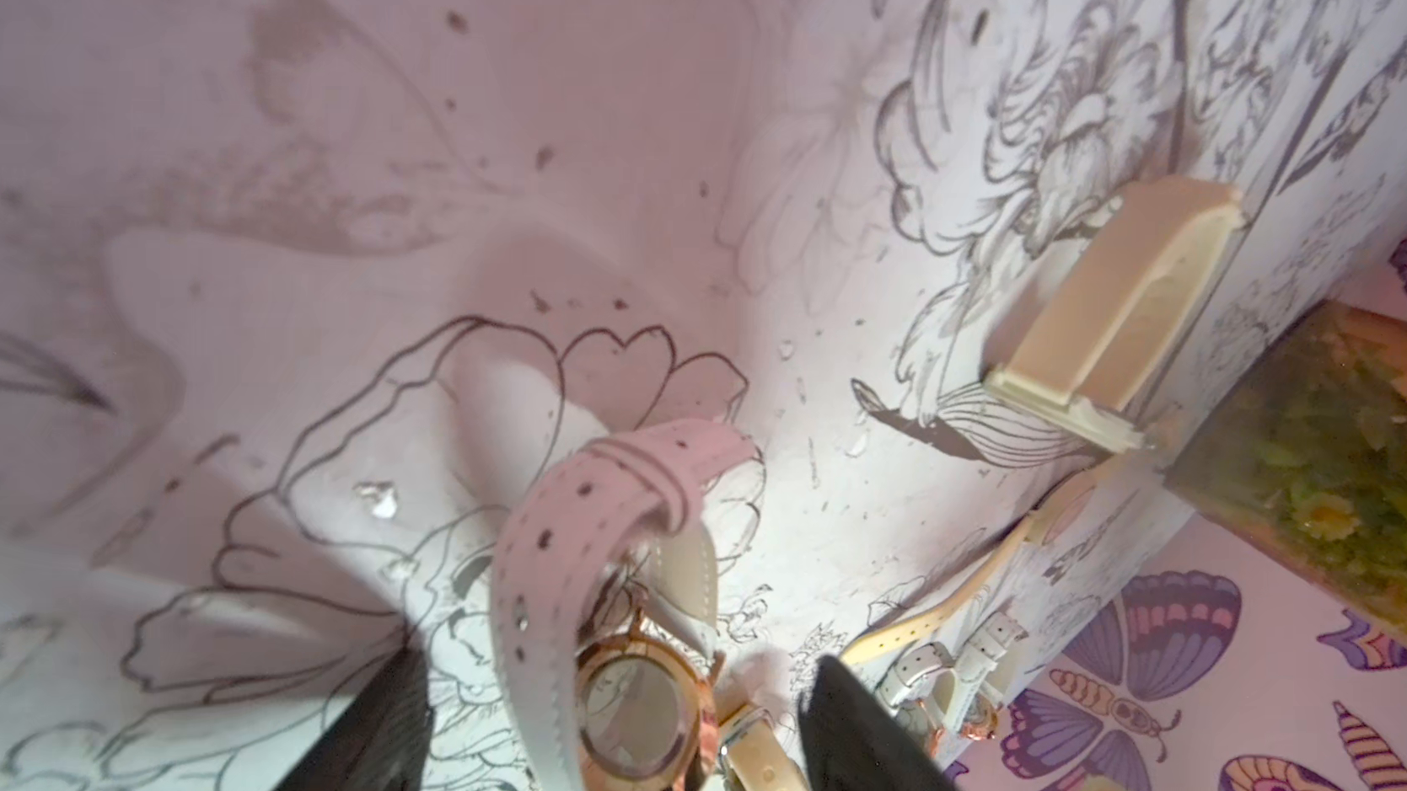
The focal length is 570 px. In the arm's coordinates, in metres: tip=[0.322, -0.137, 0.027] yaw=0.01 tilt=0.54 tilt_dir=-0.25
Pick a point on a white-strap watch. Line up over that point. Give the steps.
White-strap watch: at (643, 712)
Spot straight below the gripper: (571, 598)
Gap right in the picture ≈ 0.005 m
Gap up in the picture ≈ -0.015 m
Picture right, in the arm's axes = (cos(yaw), sin(yaw)) = (cos(0.01), sin(0.01)) = (1.000, 0.010)
Picture up, in the arm's axes = (-sin(yaw), cos(yaw)) = (-0.010, 1.000)
Move = gap right × picture right + gap up × picture up = 0.005 × (1.000, 0.010) + (-0.015) × (-0.010, 1.000) = (0.005, -0.015) m
New position = tip + move = (0.322, -0.137) + (0.005, -0.015) = (0.327, -0.152) m
Length of the move = √(0.005² + (-0.015)²) = 0.016 m
Lined up before moving (within 0.02 m)? 0.016 < 0.02, so yes
